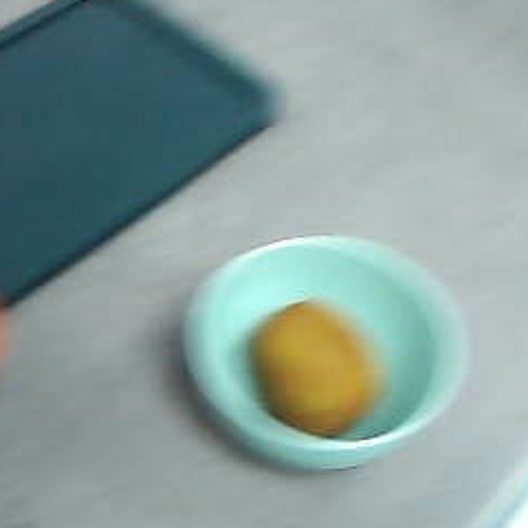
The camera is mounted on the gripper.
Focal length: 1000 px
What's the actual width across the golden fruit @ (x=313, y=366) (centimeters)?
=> 5.4 cm
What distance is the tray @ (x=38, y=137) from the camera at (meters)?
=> 0.572 m
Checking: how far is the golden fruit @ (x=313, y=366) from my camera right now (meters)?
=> 0.456 m
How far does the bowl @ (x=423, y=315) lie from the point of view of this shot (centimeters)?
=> 49.4 cm
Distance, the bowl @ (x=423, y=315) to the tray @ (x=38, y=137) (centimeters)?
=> 24.8 cm
